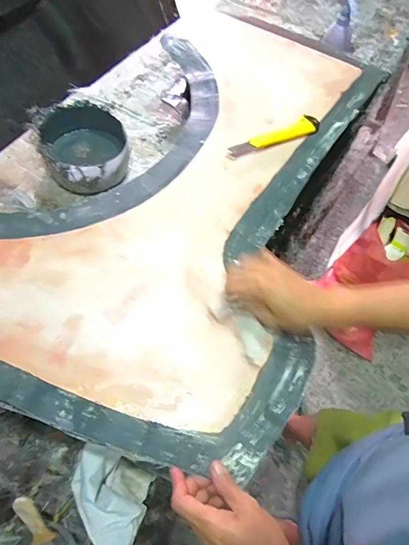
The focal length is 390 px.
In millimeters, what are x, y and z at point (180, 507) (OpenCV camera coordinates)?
(-24, 233, 383)

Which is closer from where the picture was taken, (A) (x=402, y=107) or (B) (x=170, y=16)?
(B) (x=170, y=16)

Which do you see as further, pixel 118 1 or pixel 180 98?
pixel 118 1

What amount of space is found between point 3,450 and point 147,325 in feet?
1.056

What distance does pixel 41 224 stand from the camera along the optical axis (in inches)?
22.41

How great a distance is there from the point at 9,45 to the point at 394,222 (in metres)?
1.434

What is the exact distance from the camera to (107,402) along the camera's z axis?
0.450 meters

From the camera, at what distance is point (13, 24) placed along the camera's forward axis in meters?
1.332

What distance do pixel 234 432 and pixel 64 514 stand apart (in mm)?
304

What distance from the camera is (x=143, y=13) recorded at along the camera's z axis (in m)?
1.640

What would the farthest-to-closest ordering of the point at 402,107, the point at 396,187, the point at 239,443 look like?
1. the point at 402,107
2. the point at 396,187
3. the point at 239,443

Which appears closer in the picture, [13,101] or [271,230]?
[271,230]

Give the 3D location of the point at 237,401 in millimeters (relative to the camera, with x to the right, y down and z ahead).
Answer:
(40, 153, 458)

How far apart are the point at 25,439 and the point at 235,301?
15.94 inches

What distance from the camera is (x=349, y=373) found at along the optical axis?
1407 mm

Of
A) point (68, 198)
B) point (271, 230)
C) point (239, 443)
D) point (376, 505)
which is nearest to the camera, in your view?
point (376, 505)

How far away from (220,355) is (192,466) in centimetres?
12.9

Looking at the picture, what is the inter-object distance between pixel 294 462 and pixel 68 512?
89.7 centimetres

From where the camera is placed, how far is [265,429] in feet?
1.460

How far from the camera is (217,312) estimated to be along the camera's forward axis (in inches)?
19.88

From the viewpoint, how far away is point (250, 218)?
1.965ft

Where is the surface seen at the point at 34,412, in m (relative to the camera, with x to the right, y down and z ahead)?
(-0.197, 0.162, 0.446)

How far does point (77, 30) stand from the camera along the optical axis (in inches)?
58.28
